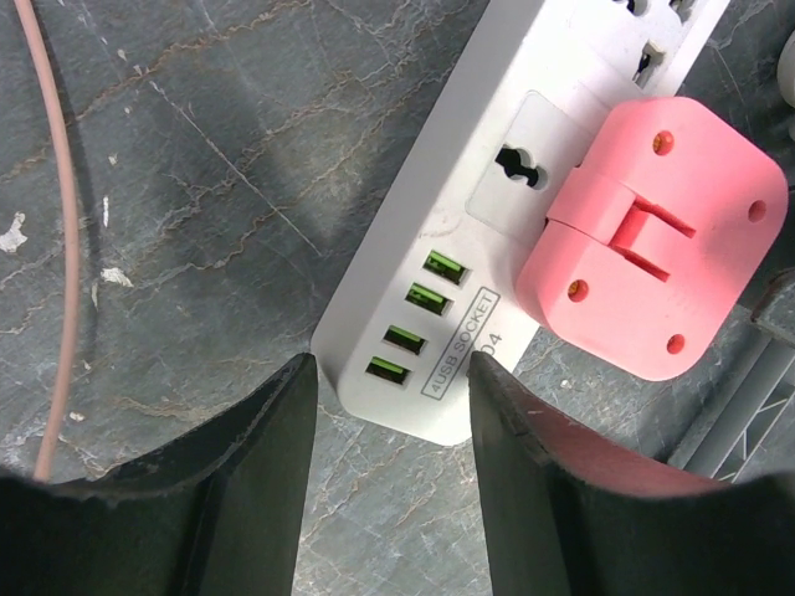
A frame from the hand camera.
If the wrist camera were remounted upside down, on which side of the gripper would the plug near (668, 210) show up in its photos, right or left? Left
If the camera wanted to lean toward the socket, which way would it lean, left or right? Right
A gripper heading camera-right to come level with the plug halts here. Which error is this, stopped short or overshot? Stopped short
If the socket were slid sideways to the farther side edge of the photo, which edge would it reach, right or left? Left
